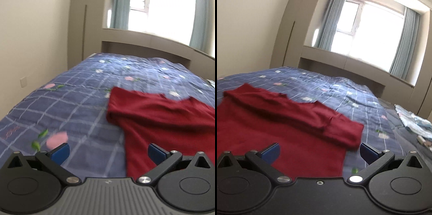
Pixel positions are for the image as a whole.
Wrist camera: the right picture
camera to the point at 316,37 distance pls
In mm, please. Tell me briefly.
Along the camera's viewing axis, the point at 316,37 is 2005 millimeters out.
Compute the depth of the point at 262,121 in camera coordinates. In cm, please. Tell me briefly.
The point at 262,121 has a depth from the camera of 30.0 centimeters.
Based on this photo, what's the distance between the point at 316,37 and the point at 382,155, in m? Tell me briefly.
Measured in 3D, the distance from the point at 316,37 to the point at 382,155 is 2.345 meters.
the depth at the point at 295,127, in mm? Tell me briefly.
The depth of the point at 295,127 is 310 millimeters.
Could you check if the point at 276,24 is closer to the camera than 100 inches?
yes
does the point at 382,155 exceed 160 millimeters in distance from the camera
no
